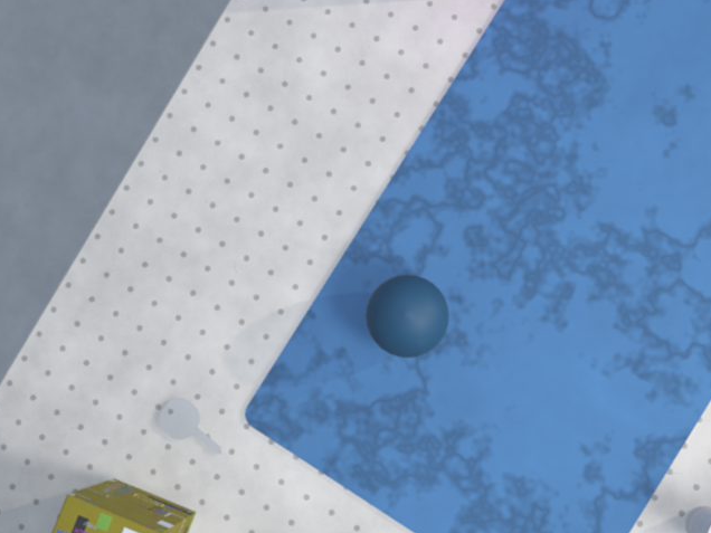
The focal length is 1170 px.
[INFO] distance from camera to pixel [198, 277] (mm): 839
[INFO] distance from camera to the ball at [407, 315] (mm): 769
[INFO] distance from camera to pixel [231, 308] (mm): 835
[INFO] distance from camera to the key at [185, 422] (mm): 826
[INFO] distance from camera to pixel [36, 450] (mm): 833
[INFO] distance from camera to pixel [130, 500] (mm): 774
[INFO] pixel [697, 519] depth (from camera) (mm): 779
